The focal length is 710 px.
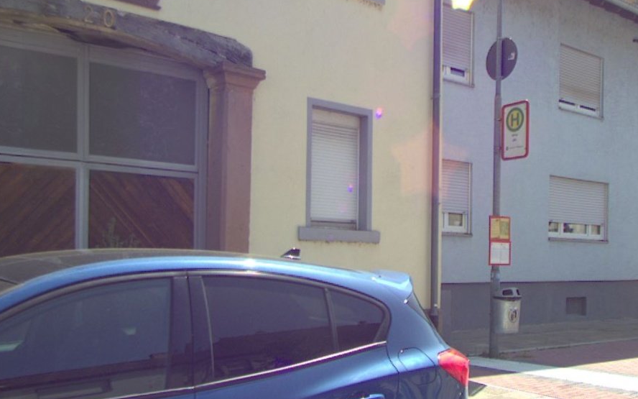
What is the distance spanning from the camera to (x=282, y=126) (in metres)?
8.36

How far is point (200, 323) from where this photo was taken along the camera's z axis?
102 inches

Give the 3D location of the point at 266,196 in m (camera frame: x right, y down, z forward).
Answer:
(-0.61, -0.02, 8.17)

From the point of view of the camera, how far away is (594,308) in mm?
16067

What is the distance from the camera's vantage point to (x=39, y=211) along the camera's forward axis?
22.5ft

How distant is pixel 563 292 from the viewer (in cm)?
1532

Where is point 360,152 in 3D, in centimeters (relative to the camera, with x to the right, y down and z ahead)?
(53, -59, 935)

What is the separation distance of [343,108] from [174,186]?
8.07 feet

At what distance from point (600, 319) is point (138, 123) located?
12.1 metres

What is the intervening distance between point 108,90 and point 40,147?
92cm

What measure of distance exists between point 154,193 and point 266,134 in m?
1.46

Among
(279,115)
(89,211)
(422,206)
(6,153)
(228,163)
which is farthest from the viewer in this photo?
(422,206)

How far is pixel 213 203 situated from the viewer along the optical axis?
25.9ft

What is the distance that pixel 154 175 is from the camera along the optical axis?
7.63m

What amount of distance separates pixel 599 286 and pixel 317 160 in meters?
10.0

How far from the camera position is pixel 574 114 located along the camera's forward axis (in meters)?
15.7

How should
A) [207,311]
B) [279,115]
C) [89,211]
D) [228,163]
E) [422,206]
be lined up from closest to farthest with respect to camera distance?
[207,311], [89,211], [228,163], [279,115], [422,206]

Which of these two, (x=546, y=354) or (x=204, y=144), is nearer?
(x=204, y=144)

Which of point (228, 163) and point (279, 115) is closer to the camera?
point (228, 163)

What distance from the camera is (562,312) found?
15271 mm

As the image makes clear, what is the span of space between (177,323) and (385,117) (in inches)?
284

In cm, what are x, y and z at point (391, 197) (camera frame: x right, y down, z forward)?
(96, -2, 950)

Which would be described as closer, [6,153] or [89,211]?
[6,153]
